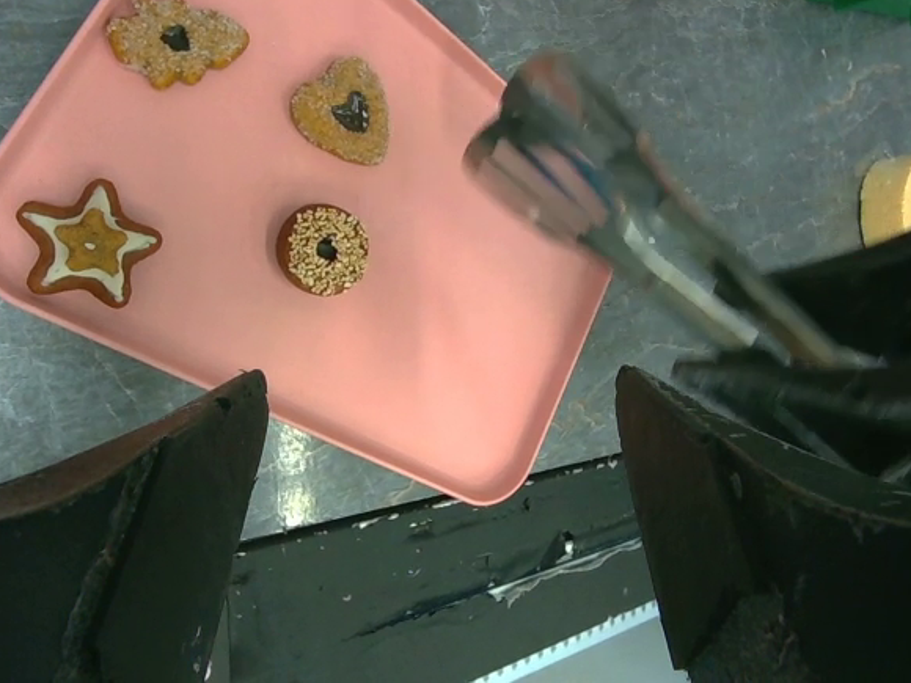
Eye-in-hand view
Operator: how wide would u say the round donut cookie seen at 321,247 is
(Unit: centimeters) Roughly is fine.
Robot: 4 centimeters
Operator: From where this photo was taken, how far away is the heart cookie seen at 338,109, in centimeters? Roughly is fine.
Robot: 30 centimeters
Operator: Looking at this photo, what's the depth of the pink tray seen at 432,369, in centimeters? Roughly is fine.
Robot: 35 centimeters
Operator: How far does the camera sit from the round donut cookie seen at 321,247, in centimeters? Roughly is fine.
Robot: 29 centimeters
